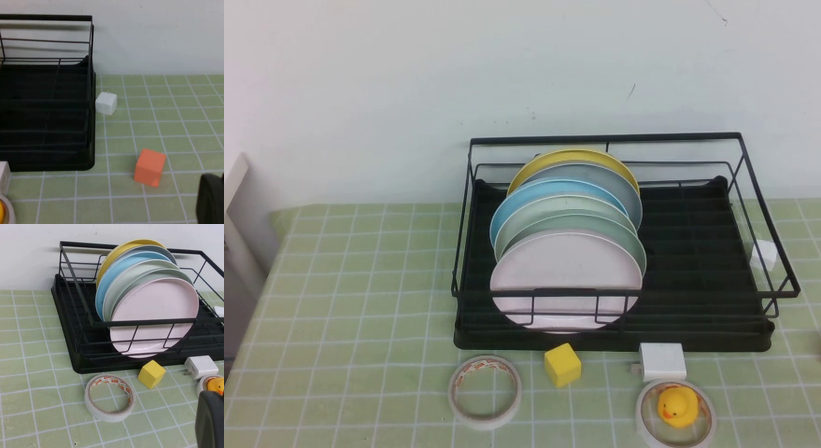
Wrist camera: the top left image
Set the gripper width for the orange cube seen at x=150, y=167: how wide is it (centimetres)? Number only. 3.7
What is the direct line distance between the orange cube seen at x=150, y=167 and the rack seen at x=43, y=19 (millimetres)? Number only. 369
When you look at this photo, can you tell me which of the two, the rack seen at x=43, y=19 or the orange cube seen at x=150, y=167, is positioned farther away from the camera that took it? rack
